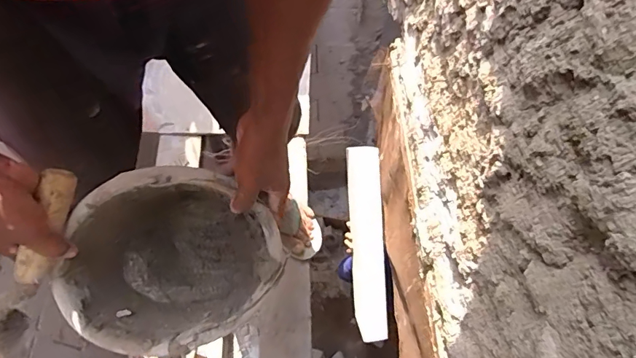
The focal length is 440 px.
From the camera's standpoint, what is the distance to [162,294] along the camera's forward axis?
0.650 metres

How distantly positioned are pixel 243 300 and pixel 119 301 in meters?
0.179

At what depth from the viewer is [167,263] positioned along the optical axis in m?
0.675

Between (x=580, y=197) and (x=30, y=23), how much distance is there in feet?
1.901

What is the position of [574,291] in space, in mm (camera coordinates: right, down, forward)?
(230, 101, 374)

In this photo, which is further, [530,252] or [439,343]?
[439,343]

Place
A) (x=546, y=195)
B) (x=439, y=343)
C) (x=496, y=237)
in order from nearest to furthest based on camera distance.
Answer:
(x=546, y=195), (x=496, y=237), (x=439, y=343)

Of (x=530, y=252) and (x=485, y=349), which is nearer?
(x=530, y=252)

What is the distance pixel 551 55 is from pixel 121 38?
479 mm

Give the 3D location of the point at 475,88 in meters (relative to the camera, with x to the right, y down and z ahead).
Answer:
(0.232, -0.132, 0.630)

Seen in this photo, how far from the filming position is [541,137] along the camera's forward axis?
42.1 centimetres

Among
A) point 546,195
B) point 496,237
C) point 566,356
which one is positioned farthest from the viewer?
point 496,237

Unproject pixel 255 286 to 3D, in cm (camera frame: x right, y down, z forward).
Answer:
(-7.7, 13.6, 55.9)

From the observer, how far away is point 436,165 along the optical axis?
79.4 centimetres

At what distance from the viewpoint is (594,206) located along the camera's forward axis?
0.326 m

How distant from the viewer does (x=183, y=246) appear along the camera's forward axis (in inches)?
27.43

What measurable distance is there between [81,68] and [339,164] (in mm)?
2064

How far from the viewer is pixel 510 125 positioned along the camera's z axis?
48.9cm

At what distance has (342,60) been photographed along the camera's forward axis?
2098 mm

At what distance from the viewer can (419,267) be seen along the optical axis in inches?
34.35

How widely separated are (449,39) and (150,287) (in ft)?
1.972

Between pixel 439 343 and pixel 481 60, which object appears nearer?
pixel 481 60

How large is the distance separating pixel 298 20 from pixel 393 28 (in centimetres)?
164.6
